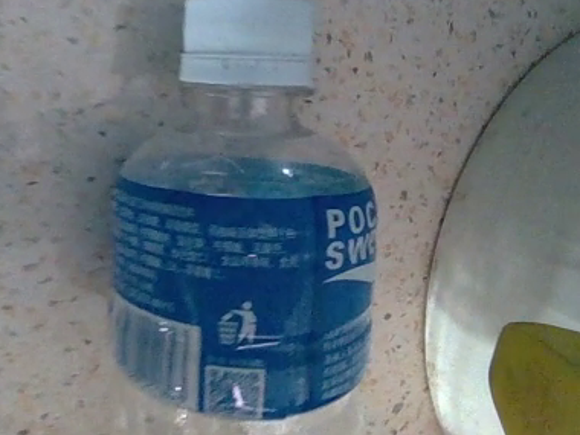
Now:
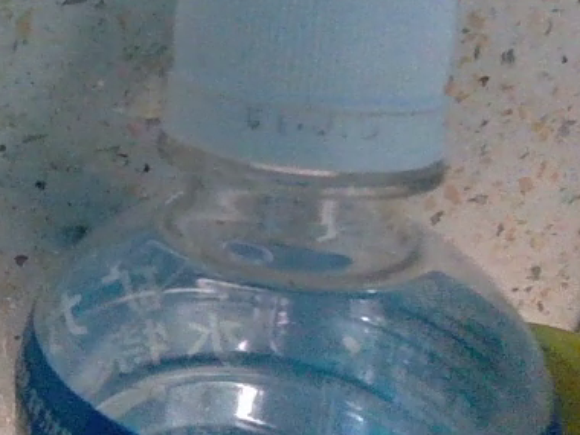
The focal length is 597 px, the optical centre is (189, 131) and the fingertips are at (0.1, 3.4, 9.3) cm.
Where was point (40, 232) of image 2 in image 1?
[101, 162]
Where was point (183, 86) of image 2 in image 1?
[190, 56]
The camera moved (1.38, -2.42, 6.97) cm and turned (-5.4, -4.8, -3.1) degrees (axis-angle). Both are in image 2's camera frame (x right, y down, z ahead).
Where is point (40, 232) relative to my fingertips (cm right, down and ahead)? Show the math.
In image 1: (101, 162)
Lens distortion: small
Without the rotation = (101, 162) rotated by (5.4, 4.8, 3.1) degrees = (152, 102)
Parallax in y = 102 − 232 = -130 px
Pixels from centre = 102 − 131 = -29 px
Depth = (focal length × move down − pixels from centre × move ahead) / parallax = (597 × (-2.42) − (-29) × 6.97) / (-130) = (-1444.74 − (-202.13)) / (-130) = -1242.61 / (-130) = 9.6 cm
Right of the camera = (x − centre x) × depth / focal length = (40 − 189) × 9.6 / 597 = -2.4 cm
Down from the camera = (y − centre y) × depth / focal length = (232 − 131) × 9.6 / 597 = 1.6 cm
Offset = (right, down, depth) − fingertips = (-2.4, 1.6, 9.6) − (0.1, 3.4, 9.3) = (-2.5, -1.8, 0.3) cm
Is that point where the fingertips would close? maybe
